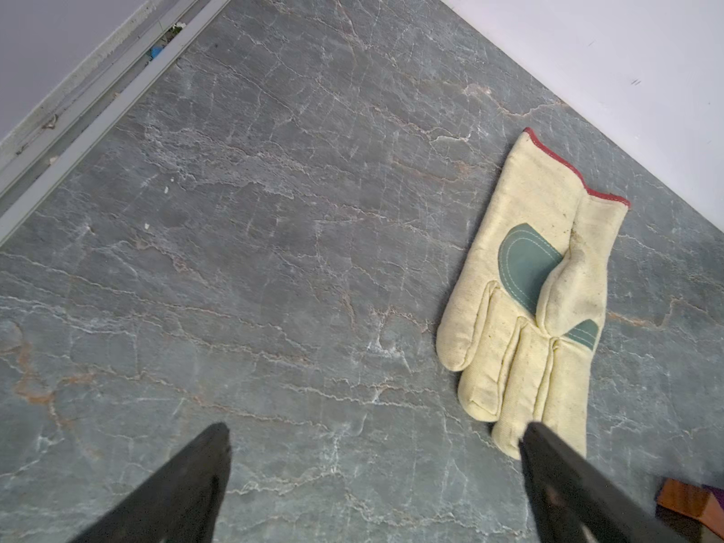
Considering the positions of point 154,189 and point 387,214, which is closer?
point 154,189

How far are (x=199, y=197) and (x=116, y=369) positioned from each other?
0.332 ft

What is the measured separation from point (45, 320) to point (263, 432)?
0.410ft

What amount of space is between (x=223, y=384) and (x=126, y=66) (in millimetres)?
244

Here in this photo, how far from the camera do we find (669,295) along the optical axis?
315 mm

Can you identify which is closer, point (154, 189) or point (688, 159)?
point (154, 189)

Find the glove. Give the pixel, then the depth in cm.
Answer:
(538, 292), 24.5 cm

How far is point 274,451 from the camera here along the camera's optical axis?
179 millimetres

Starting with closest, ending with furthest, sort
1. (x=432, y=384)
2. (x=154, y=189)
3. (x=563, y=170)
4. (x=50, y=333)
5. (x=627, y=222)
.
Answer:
1. (x=50, y=333)
2. (x=154, y=189)
3. (x=432, y=384)
4. (x=563, y=170)
5. (x=627, y=222)

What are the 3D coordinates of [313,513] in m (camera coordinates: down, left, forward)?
(0.131, 0.027, 0.178)

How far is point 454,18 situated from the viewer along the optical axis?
30.4 centimetres

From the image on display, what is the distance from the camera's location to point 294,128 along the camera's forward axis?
226mm

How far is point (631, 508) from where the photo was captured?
61 mm

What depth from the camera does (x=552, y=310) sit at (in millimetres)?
225

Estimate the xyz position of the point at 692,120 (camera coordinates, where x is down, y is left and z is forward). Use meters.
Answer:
(-0.154, -0.359, 0.319)

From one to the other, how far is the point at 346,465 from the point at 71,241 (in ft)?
0.648

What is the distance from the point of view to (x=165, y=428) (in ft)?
0.548

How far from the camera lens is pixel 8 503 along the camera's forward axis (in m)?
0.145
